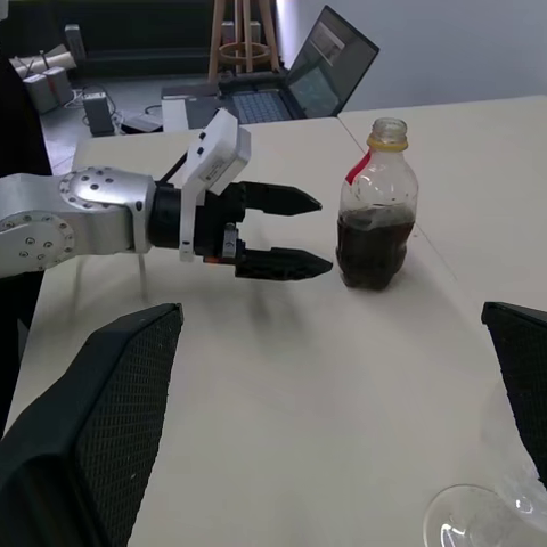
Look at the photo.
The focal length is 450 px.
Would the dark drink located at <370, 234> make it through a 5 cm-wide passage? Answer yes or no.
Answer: No
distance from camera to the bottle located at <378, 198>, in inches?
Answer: 14.3 in
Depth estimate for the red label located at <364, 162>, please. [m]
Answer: 0.367 m
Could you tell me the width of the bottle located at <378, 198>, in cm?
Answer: 6.2 cm
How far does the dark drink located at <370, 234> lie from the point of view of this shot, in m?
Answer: 0.382 m
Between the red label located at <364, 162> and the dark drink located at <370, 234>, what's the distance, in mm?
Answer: 60 mm
